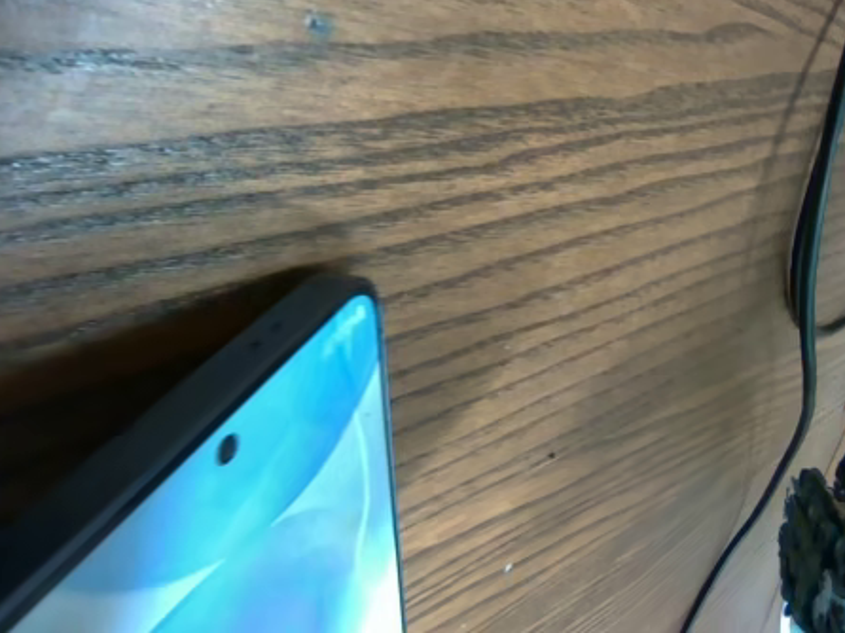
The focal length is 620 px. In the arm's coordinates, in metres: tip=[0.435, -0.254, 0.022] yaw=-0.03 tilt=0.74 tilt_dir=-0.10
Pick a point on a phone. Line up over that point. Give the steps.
Phone: pixel (188, 548)
Going straight down, the gripper lands at: (376, 405)
Offset right in the image ~ -0.039 m
Offset up in the image ~ 0.014 m, ignoring height (the point only appears below the landing spot because of the viewpoint)
Image right, in the arm's axes = (cos(yaw), sin(yaw)) = (cos(-0.03), sin(-0.03)) = (1.000, -0.030)
Image up, in the arm's axes = (-sin(yaw), cos(yaw)) = (0.030, 1.000)
Move = offset right * image right + offset up * image up = -0.039 * (1.000, -0.030) + 0.014 * (0.030, 1.000) = (-0.039, 0.015) m
Goal = tip + move = (0.435, -0.254) + (-0.039, 0.015) = (0.396, -0.239) m
Length of the move = sqrt((-0.039)**2 + 0.015**2) = 0.042 m
Lined up to begin with (within 0.02 m)? 0.042 >= 0.02, so no
